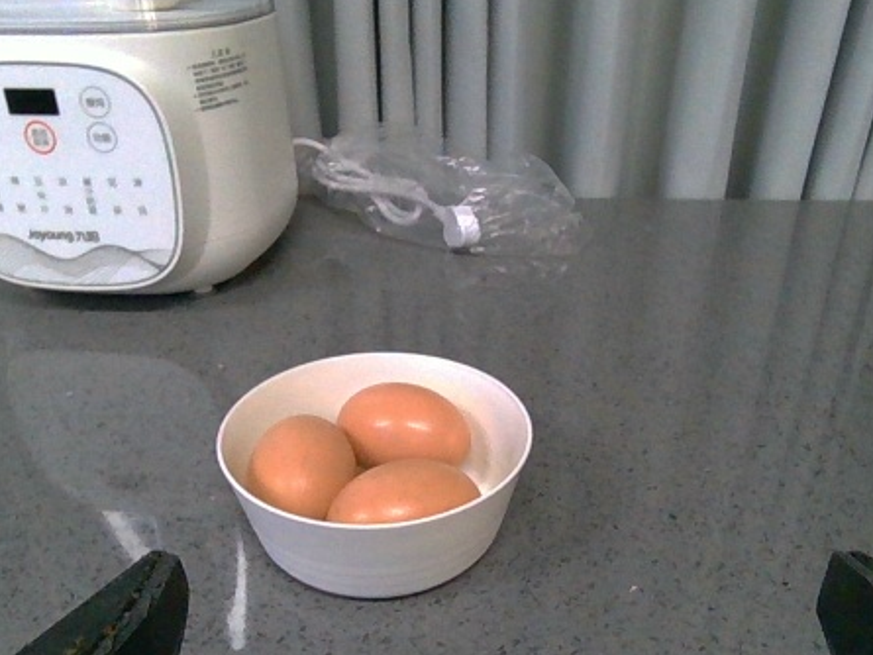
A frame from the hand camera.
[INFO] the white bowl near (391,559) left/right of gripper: left
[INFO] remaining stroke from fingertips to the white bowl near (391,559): 0.122 m
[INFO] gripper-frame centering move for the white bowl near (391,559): 0.020 m left, 0.106 m down
